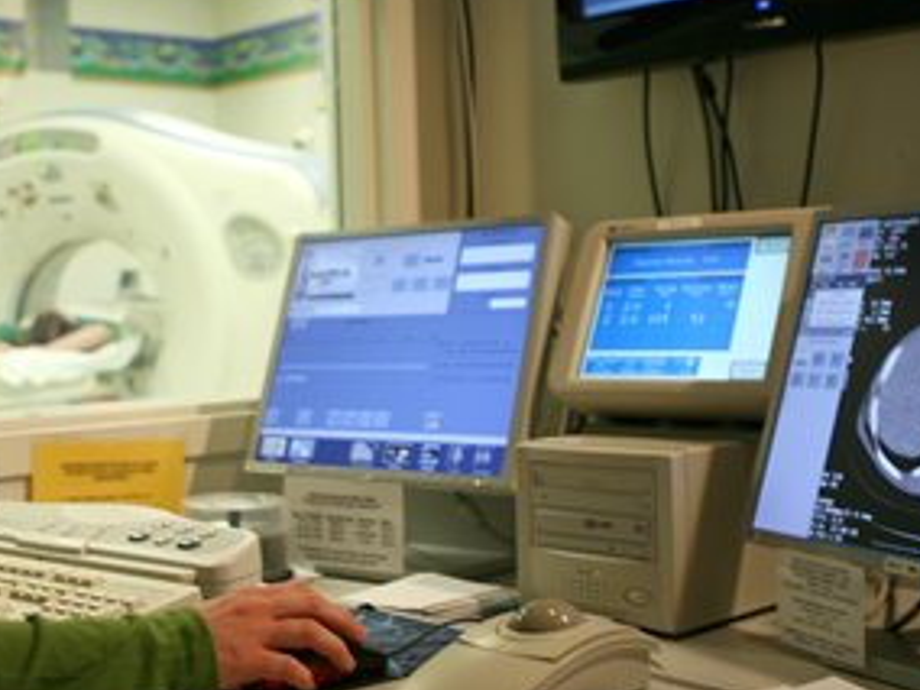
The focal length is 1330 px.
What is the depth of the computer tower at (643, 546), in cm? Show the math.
Edges: (516, 554), (773, 554)
True span ≈ 26.2 cm
Apparent span = 773 - 516 = 257 px
Depth = focal length * true span / apparent span = 1330 * 26.2 / 257 = 135.6 cm
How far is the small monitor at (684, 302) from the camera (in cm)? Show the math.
Edges: (562, 314), (792, 314)
True span ≈ 25.9 cm
Apparent span = 792 - 562 = 230 px
Depth = focal length * true span / apparent span = 1330 * 25.9 / 230 = 149.8 cm
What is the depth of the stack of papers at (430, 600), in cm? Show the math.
Edges: (342, 598), (518, 596)
True span ≈ 19.0 cm
Apparent span = sqrt((518 - 342)^2 + (598 - 596)^2) = 176 px
Depth = focal length * true span / apparent span = 1330 * 19.0 / 176 = 143.6 cm
